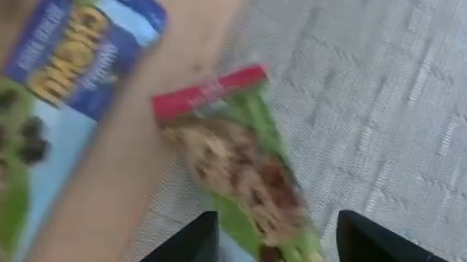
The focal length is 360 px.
Input: Does hugging the left side of the frame give less or more clearance from the blue-wrapped bar at pixel (x=17, y=151) than hugging the right side?
Output: less
Input: In the camera image, is it false that the blue-wrapped bar at pixel (x=17, y=151) isn't on the red-and-green granola bar at pixel (x=255, y=207)'s right?
Output: no
